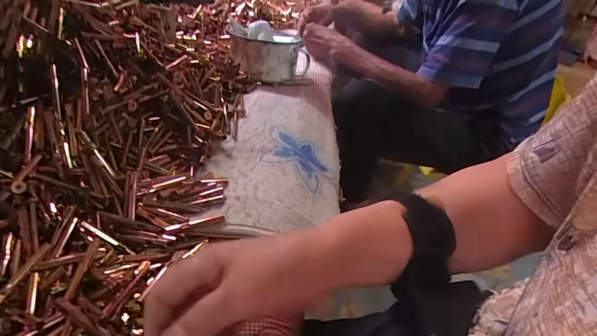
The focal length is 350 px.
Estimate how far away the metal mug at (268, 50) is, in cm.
72.0
